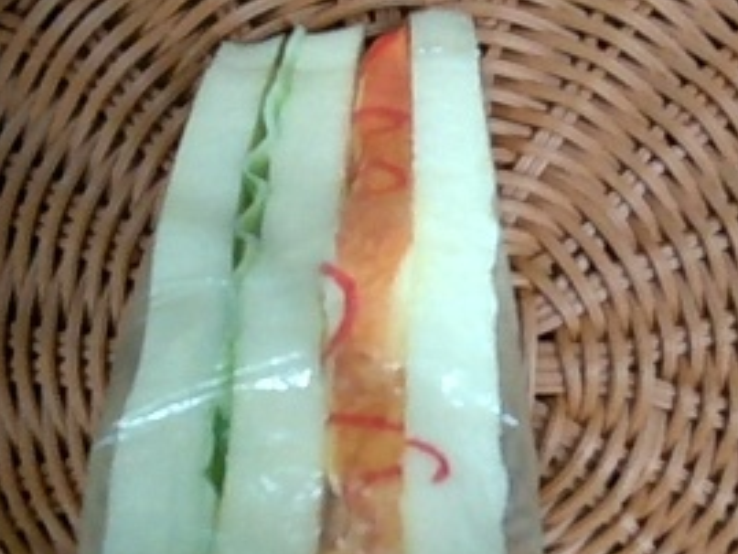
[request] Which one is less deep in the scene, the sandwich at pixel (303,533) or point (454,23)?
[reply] The sandwich at pixel (303,533).
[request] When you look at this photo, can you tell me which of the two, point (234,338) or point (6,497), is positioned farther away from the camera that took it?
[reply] Point (6,497).
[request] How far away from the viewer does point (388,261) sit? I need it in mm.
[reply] 149 mm.
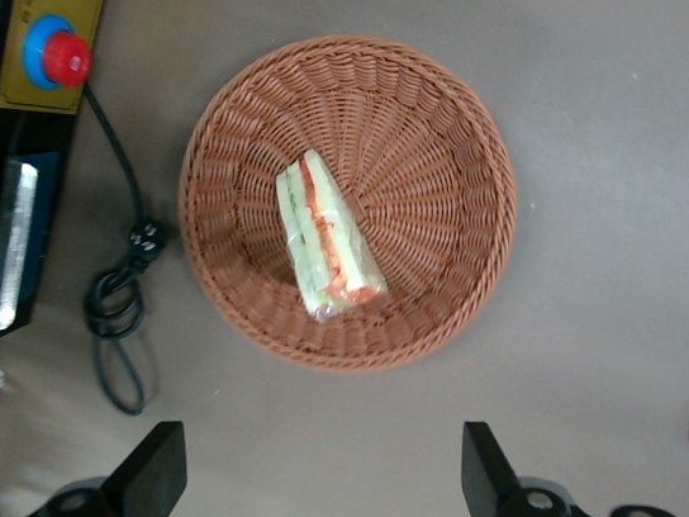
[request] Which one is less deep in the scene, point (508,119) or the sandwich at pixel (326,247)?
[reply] The sandwich at pixel (326,247).
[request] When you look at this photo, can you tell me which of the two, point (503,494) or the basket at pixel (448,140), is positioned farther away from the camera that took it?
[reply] The basket at pixel (448,140).
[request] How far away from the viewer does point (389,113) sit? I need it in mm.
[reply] 444 mm.
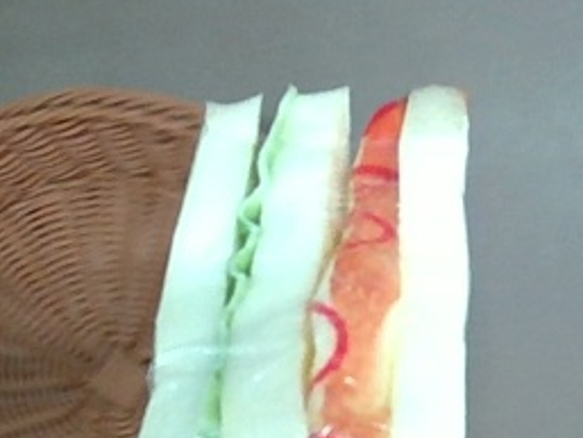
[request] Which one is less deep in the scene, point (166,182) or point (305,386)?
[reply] Point (305,386).
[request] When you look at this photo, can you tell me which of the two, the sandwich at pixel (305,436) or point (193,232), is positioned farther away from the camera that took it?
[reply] Point (193,232).
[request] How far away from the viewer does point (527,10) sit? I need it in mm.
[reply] 468 mm.
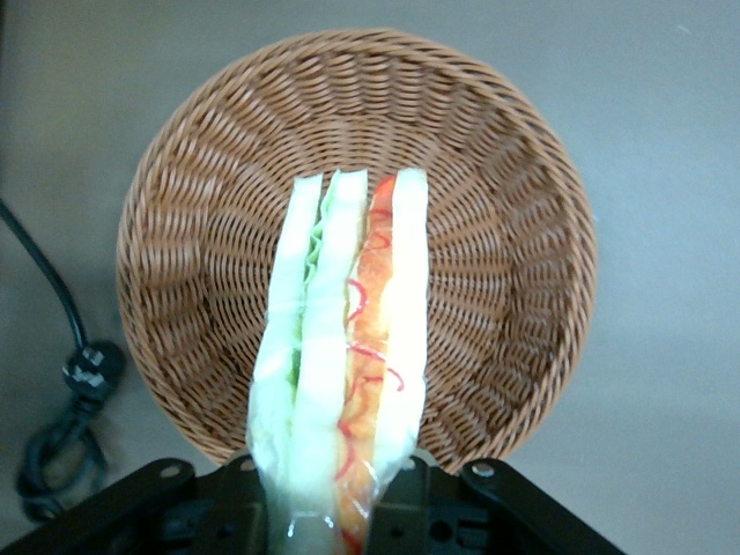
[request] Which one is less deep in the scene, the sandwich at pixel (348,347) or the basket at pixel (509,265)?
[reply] The sandwich.
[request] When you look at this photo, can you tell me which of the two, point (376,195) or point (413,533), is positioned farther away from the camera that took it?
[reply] Point (376,195).
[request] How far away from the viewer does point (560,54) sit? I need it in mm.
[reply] 313 mm.
